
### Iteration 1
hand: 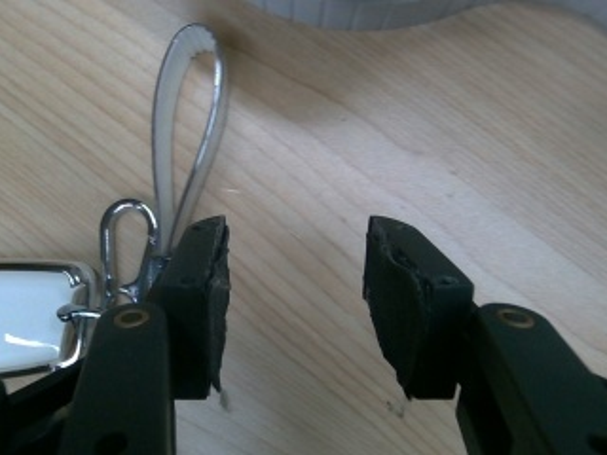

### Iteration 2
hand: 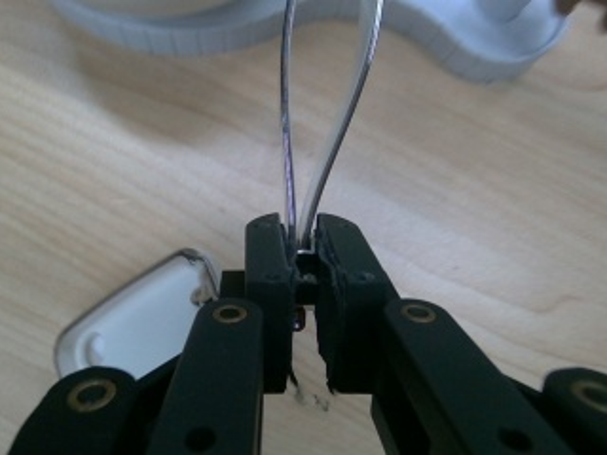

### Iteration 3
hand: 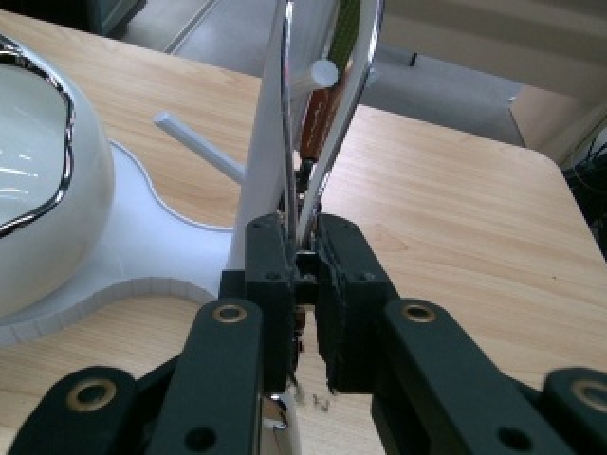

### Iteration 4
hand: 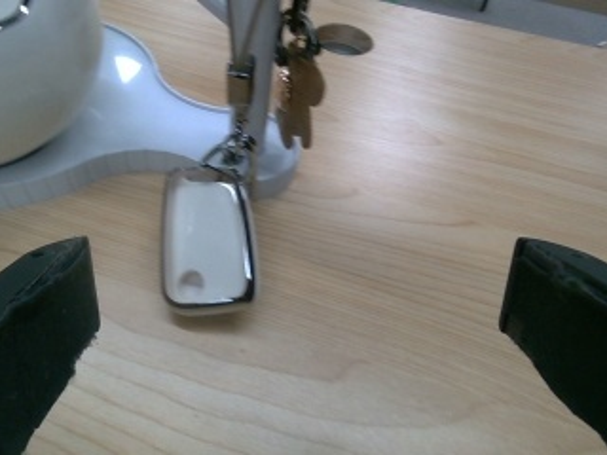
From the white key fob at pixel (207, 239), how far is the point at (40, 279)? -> roughly 105 millimeters
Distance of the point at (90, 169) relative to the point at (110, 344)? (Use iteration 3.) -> roughly 95 millimeters
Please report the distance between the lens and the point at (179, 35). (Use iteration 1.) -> roughly 127 millimeters
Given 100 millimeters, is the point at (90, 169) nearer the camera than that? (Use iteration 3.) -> no
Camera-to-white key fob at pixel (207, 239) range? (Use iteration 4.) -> roughly 171 millimeters
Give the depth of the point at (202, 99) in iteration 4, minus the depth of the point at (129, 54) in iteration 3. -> -136 millimeters
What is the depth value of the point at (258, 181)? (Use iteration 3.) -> roughly 182 millimeters
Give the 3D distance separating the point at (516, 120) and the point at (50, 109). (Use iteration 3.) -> roughly 2153 millimeters
